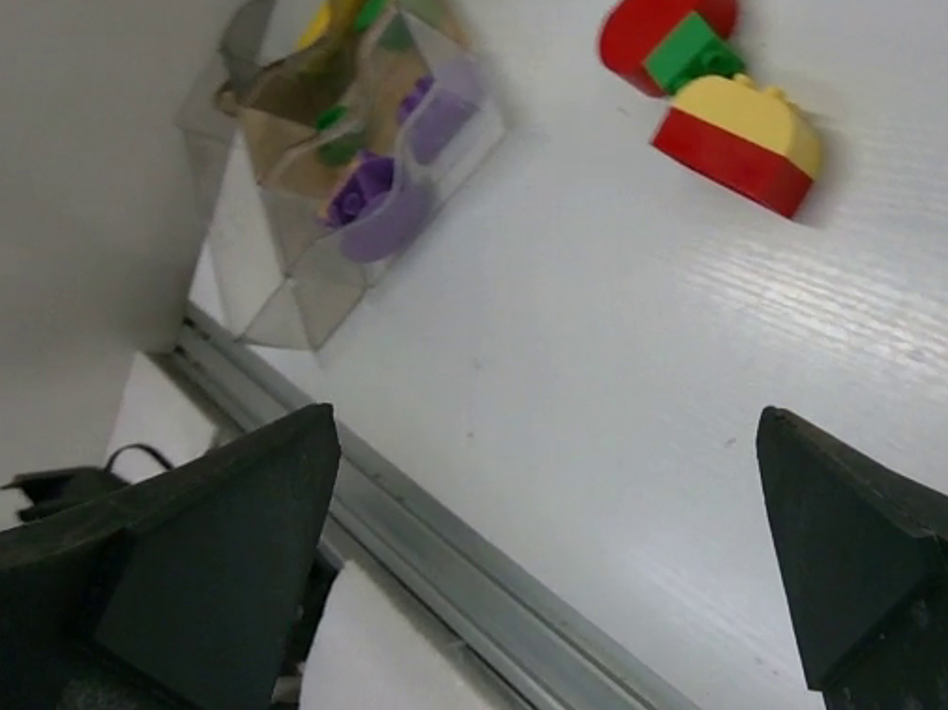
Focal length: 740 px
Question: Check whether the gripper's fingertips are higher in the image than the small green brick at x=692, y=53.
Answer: no

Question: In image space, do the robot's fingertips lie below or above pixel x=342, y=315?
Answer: below

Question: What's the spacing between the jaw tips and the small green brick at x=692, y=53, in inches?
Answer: approx 8.9 in

